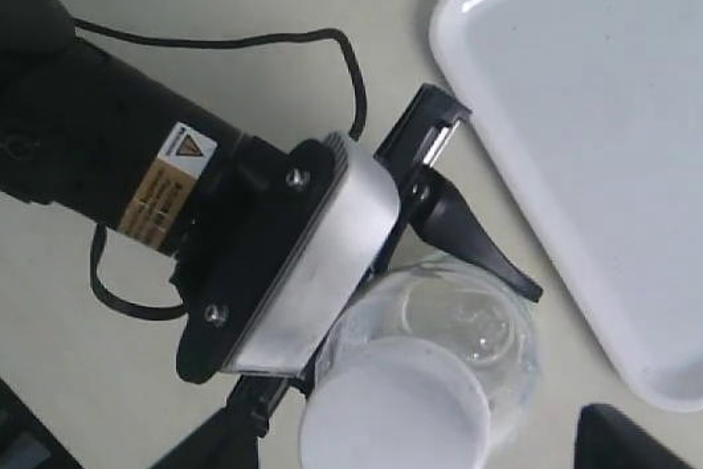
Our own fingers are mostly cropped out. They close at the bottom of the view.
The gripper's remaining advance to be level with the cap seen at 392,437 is 0.5 in.
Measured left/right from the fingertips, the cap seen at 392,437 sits 0.2 in to the left.
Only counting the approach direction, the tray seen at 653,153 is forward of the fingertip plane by 9.5 in.
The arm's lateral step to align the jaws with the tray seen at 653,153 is 5.0 in to the right.
